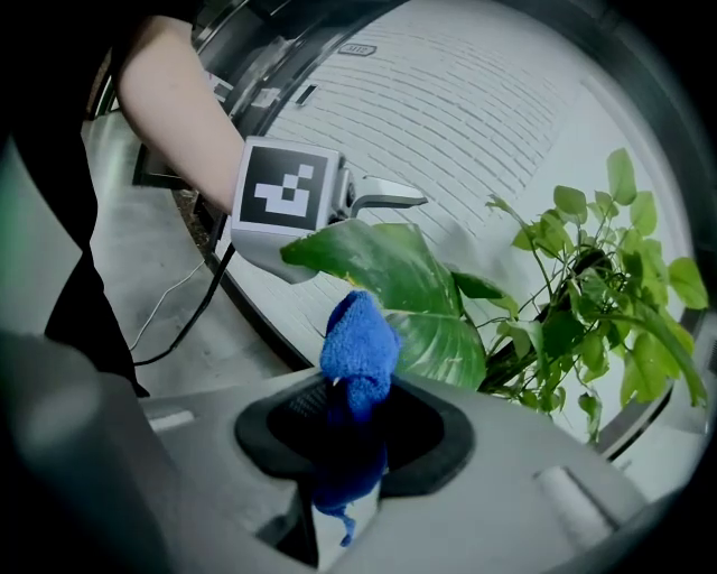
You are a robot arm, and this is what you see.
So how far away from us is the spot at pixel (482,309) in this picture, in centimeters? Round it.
about 60 cm
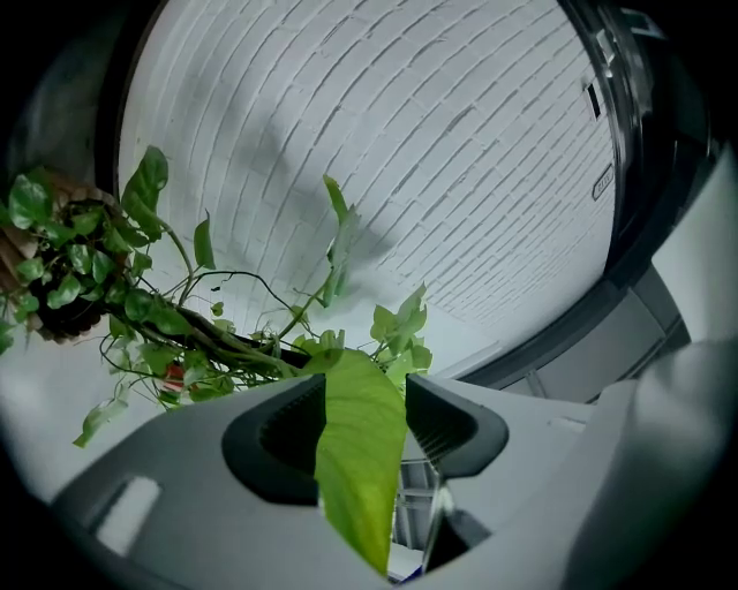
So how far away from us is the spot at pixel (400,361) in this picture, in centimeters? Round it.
about 45 cm
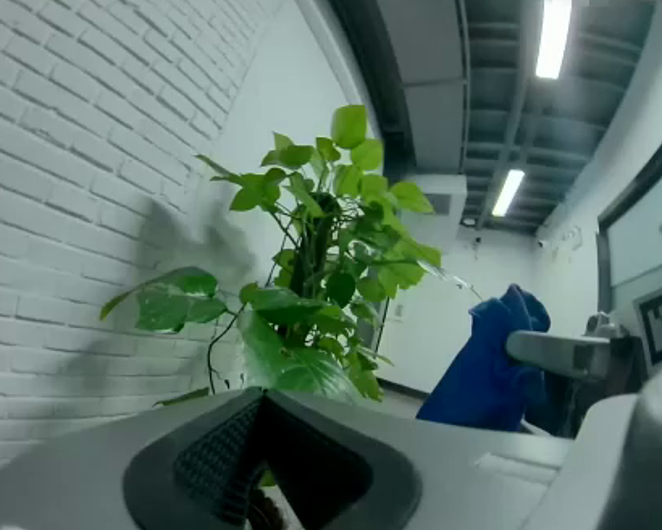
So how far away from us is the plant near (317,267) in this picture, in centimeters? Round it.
about 68 cm
